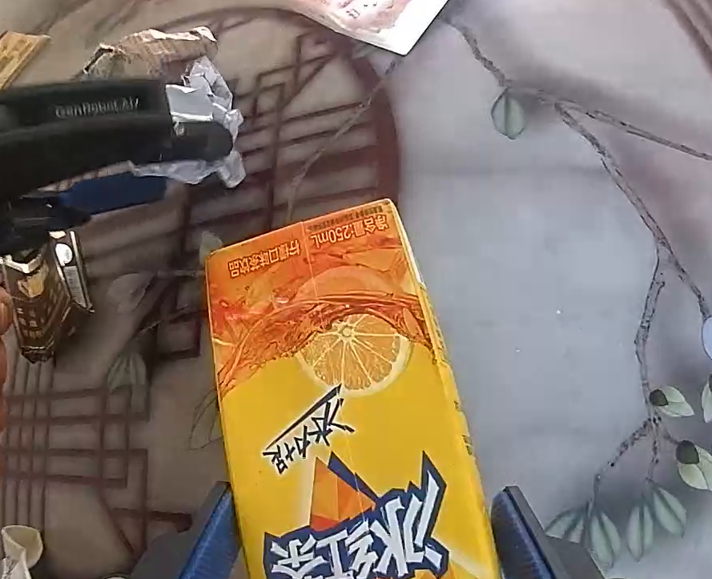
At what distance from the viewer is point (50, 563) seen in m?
0.193

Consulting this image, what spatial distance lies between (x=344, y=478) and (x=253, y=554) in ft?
0.091

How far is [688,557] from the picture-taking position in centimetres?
12.4

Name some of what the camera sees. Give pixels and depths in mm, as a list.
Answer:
- yellow drink carton (356, 465): 104 mm

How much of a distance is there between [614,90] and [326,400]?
0.693 feet

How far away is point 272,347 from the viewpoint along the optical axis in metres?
0.122

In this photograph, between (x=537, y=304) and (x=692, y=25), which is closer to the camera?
(x=537, y=304)

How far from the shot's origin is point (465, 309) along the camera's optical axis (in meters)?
0.186

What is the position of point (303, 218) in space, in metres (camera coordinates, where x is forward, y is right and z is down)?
(0.225, -0.024, -0.033)

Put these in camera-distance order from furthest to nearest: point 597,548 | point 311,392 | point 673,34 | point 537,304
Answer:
point 673,34
point 537,304
point 597,548
point 311,392

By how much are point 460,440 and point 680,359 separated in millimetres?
111

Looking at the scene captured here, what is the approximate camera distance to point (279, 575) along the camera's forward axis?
0.309 ft

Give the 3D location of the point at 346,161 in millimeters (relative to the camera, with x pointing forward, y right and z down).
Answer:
(232, -5, -62)

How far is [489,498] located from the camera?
0.155 metres

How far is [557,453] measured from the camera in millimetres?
154

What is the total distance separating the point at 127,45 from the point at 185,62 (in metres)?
0.039

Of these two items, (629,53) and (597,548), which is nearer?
(597,548)

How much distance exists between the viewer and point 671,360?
0.507ft
